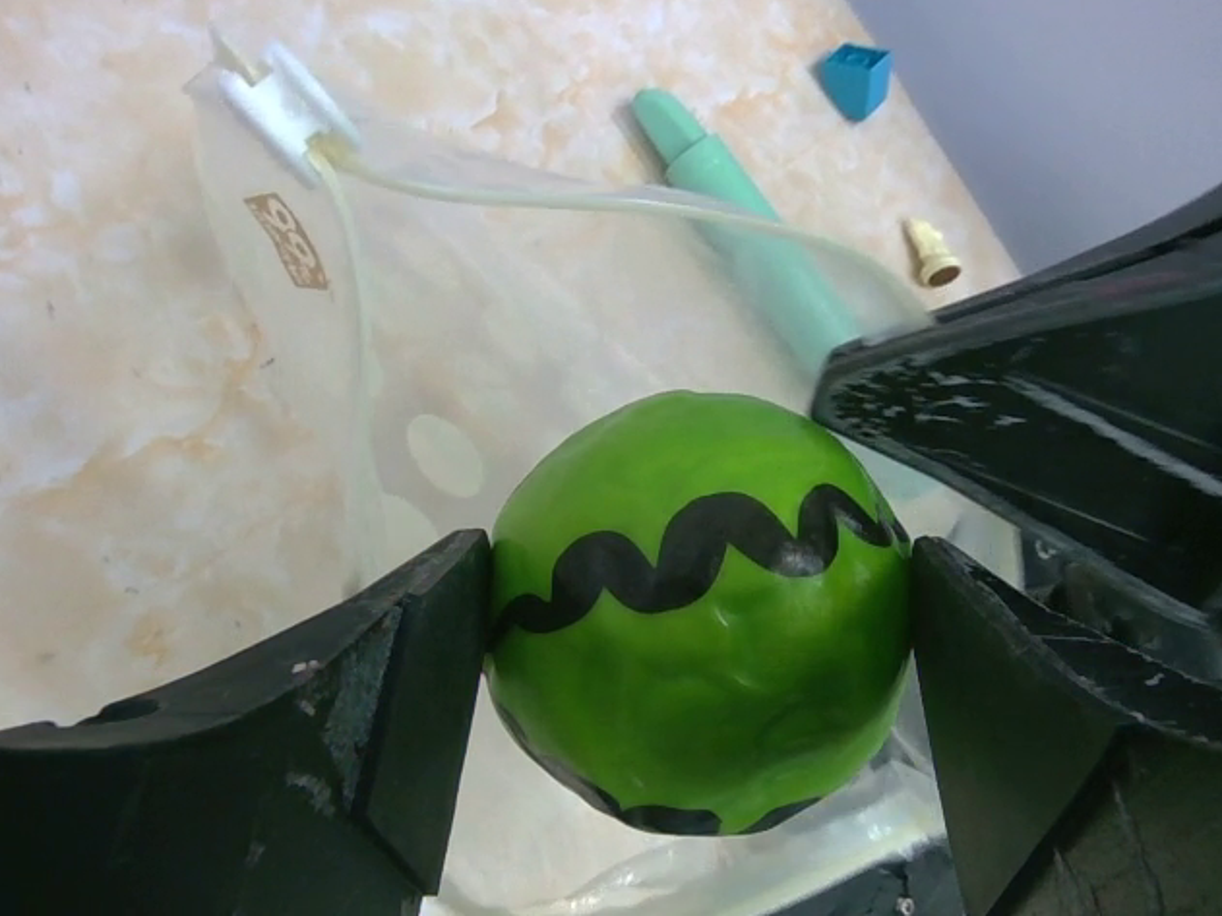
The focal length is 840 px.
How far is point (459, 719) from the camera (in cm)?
12.6
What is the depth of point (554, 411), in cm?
35.5
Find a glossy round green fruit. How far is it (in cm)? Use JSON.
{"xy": [702, 653], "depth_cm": 12.3}
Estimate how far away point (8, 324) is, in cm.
24.7
